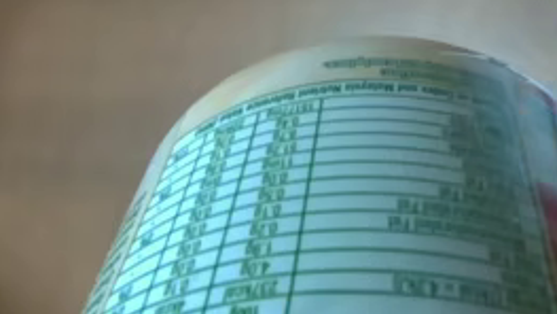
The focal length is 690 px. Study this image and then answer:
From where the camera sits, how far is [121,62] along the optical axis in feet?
1.357

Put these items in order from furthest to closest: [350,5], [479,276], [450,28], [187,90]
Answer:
[187,90]
[350,5]
[450,28]
[479,276]

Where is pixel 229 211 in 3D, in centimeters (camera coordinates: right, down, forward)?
(-0.5, 0.6, 7.6)

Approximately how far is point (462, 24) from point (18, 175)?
1.085 ft

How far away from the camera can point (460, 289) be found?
0.205ft

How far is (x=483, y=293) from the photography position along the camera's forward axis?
0.062m

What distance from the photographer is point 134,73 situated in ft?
1.317

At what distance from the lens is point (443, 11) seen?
0.848ft

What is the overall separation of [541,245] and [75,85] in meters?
0.410

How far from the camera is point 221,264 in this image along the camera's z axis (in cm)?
7.1

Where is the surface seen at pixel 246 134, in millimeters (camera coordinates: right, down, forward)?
(-4, -3, 86)

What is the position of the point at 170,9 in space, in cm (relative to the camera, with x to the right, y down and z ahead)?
(-5.8, -8.2, 38.9)

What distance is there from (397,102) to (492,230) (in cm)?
2.1

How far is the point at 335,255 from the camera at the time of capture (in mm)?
66

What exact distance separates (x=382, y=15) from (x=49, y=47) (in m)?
0.276

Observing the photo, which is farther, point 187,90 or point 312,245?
point 187,90

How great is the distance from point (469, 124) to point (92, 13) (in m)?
0.402

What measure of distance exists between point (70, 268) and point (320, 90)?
35.4cm

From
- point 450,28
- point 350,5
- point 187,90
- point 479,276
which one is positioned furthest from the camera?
point 187,90

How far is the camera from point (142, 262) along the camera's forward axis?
0.079 m

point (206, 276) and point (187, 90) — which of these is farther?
point (187, 90)

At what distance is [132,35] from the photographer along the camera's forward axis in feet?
1.345
